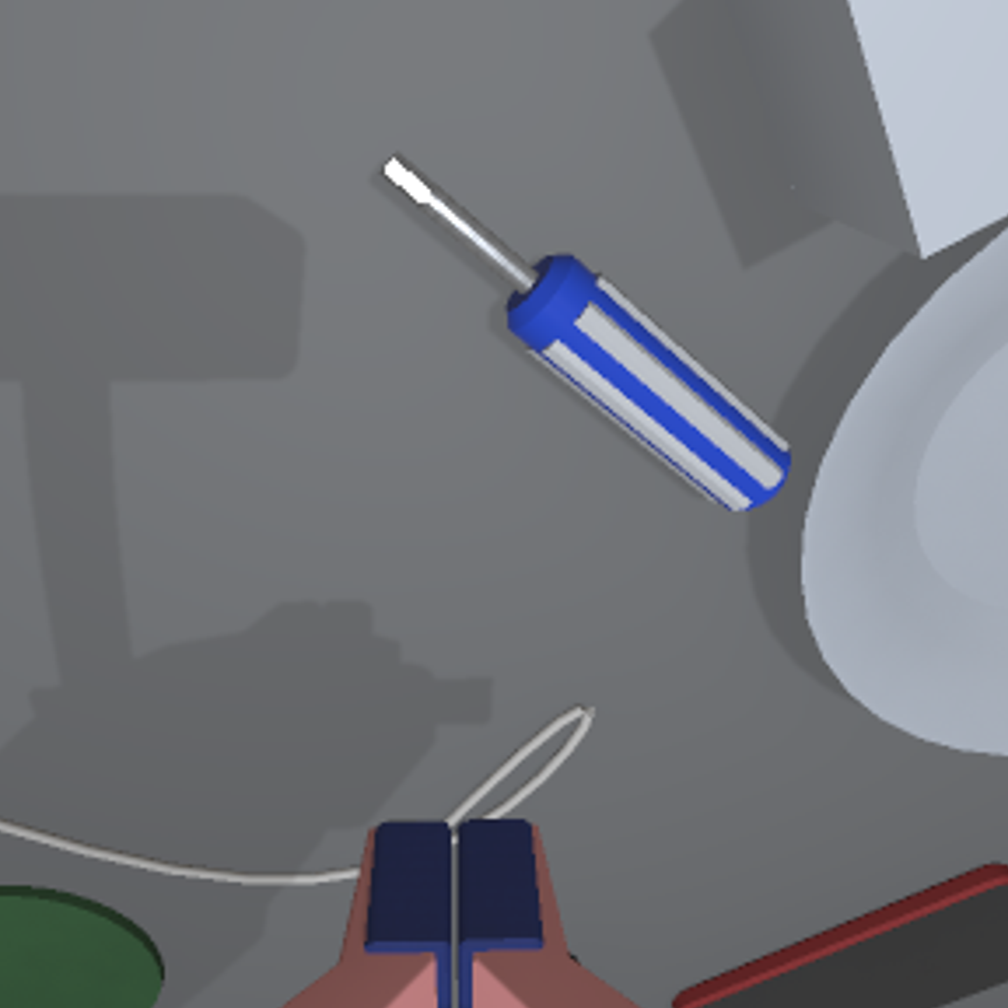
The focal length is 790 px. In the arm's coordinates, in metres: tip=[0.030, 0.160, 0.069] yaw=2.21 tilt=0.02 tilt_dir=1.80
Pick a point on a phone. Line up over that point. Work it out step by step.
Phone: pixel (869, 971)
Where the gripper would land: (444, 502)
Offset right in the image ~ 0.164 m
Offset up in the image ~ -0.212 m
Image right, in the arm's axes = (cos(yaw), sin(yaw)) = (cos(2.21), sin(2.21)) = (-0.597, 0.803)
Image up, in the arm's axes = (-sin(yaw), cos(yaw)) = (-0.803, -0.597)
Move = offset right * image right + offset up * image up = 0.164 * (-0.597, 0.803) + (-0.212) * (-0.803, -0.597) = (0.072, 0.258) m
New position = tip + move = (0.030, 0.160) + (0.072, 0.258) = (0.102, 0.418) m
Length of the move = sqrt(0.072**2 + 0.258**2) = 0.268 m
Lined up already (within 0.02 m)? 0.268 >= 0.02, so no
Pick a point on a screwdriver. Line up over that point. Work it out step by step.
Screwdriver: pixel (621, 358)
Where the gripper would land: (444, 502)
Offset right in the image ~ 0.037 m
Offset up in the image ~ 0.048 m
Image right, in the arm's axes = (cos(yaw), sin(yaw)) = (cos(2.21), sin(2.21)) = (-0.597, 0.803)
Image up, in the arm's axes = (-sin(yaw), cos(yaw)) = (-0.803, -0.597)
Move = offset right * image right + offset up * image up = 0.037 * (-0.597, 0.803) + 0.048 * (-0.803, -0.597) = (-0.061, 0.001) m
New position = tip + move = (0.030, 0.160) + (-0.061, 0.001) = (-0.031, 0.161) m
Length of the move = sqrt((-0.061)**2 + 0.001**2) = 0.061 m
Lined up already (within 0.02 m)? 0.061 >= 0.02, so no
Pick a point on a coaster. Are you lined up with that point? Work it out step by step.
Coaster: pixel (29, 964)
Where the gripper would land: (444, 502)
Offset right in the image ~ -0.153 m
Offset up in the image ~ -0.189 m
Image right, in the arm's axes = (cos(yaw), sin(yaw)) = (cos(2.21), sin(2.21)) = (-0.597, 0.803)
Image up, in the arm's axes = (-sin(yaw), cos(yaw)) = (-0.803, -0.597)
Move = offset right * image right + offset up * image up = -0.153 * (-0.597, 0.803) + (-0.189) * (-0.803, -0.597) = (0.243, -0.010) m
New position = tip + move = (0.030, 0.160) + (0.243, -0.010) = (0.273, 0.150) m
Length of the move = sqrt(0.243**2 + (-0.010)**2) = 0.243 m
Lined up (within 0.02 m)? 0.243 >= 0.02, so no
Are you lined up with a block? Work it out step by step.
Block: pixel (999, 8)
Where the gripper would land: (444, 502)
Offset right in the image ~ 0.081 m
Offset up in the image ~ 0.112 m
Image right, in the arm's axes = (cos(yaw), sin(yaw)) = (cos(2.21), sin(2.21)) = (-0.597, 0.803)
Image up, in the arm's axes = (-sin(yaw), cos(yaw)) = (-0.803, -0.597)
Move = offset right * image right + offset up * image up = 0.081 * (-0.597, 0.803) + 0.112 * (-0.803, -0.597) = (-0.138, -0.002) m
New position = tip + move = (0.030, 0.160) + (-0.138, -0.002) = (-0.108, 0.158) m
Length of the move = sqrt((-0.138)**2 + (-0.002)**2) = 0.138 m
Lined up (within 0.02 m)? 0.138 >= 0.02, so no
